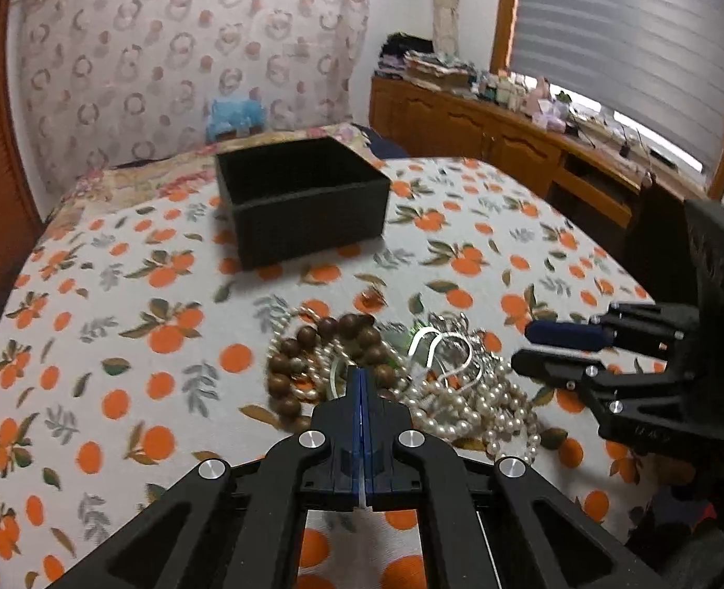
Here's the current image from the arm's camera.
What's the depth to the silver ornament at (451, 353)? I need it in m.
0.191 meters
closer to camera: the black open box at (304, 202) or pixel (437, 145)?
the black open box at (304, 202)
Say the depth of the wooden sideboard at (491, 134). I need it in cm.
134.1 centimeters
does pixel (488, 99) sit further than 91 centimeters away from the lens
yes
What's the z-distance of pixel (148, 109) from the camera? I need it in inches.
54.6 inches
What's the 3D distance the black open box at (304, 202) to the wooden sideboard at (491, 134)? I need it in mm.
1492 millimeters
